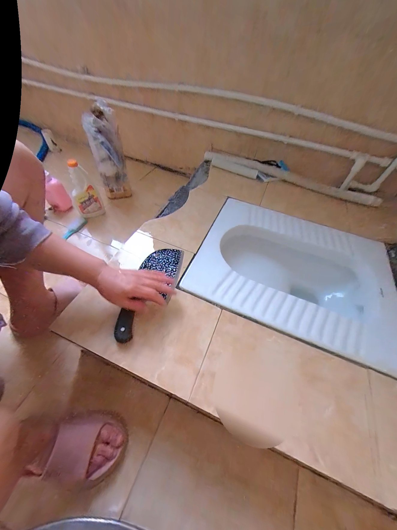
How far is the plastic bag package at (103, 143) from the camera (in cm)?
80.9
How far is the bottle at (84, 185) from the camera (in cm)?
74.3
